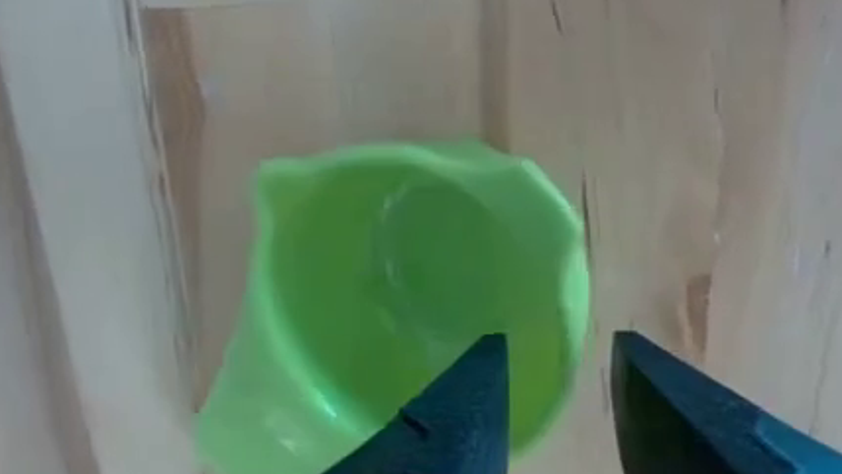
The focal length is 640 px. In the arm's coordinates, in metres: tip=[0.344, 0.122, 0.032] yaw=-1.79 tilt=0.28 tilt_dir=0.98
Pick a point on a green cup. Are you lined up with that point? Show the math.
Green cup: at (418, 256)
Spot straight below the gripper: (586, 309)
Offset right in the picture ≈ -0.040 m
Offset up in the picture ≈ 0.005 m
Picture right, in the arm's axes = (cos(yaw), sin(yaw)) = (cos(-1.79), sin(-1.79)) = (-0.217, -0.976)
Picture up, in the arm's axes = (-sin(yaw), cos(yaw)) = (0.976, -0.217)
Move = offset right × picture right + offset up × picture up = -0.040 × (-0.217, -0.976) + 0.005 × (0.976, -0.217) = (0.014, 0.038) m
Target = tip + move = (0.344, 0.122) + (0.014, 0.038) = (0.358, 0.160) m
Distance to move = √(0.014² + 0.038²) = 0.040 m
Lined up (within 0.02 m)? 0.040 ≥ 0.02, so no
